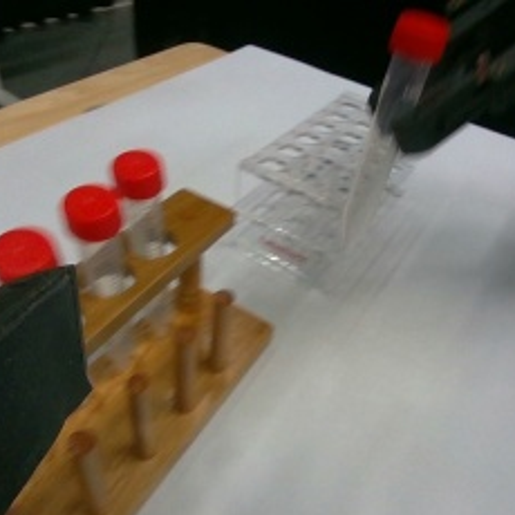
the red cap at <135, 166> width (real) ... 0.018 m
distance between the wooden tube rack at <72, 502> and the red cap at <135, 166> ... 0.145 m
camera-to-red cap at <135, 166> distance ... 0.192 m
